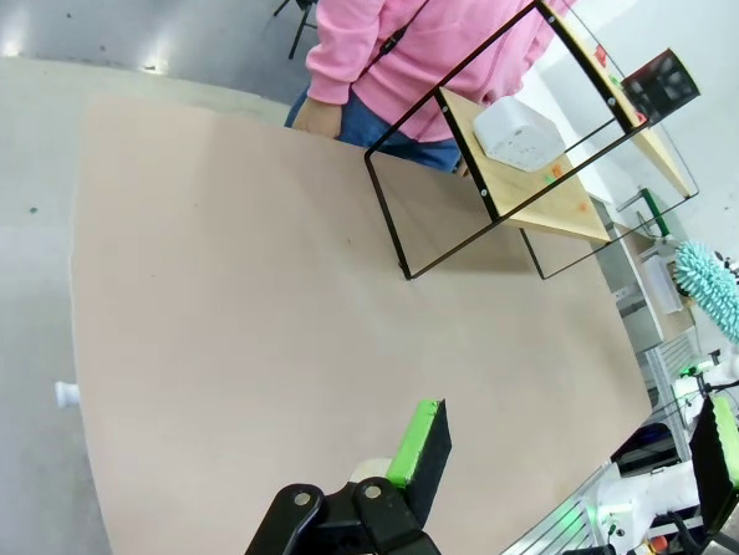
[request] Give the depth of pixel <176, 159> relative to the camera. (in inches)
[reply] 20.4 in
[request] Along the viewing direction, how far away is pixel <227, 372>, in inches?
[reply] 17.1 in
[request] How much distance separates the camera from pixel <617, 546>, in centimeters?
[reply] 72.8 cm
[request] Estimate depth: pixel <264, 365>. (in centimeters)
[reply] 48.0 cm
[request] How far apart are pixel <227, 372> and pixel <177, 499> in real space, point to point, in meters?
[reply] 0.146 m
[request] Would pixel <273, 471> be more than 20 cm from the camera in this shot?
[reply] Yep
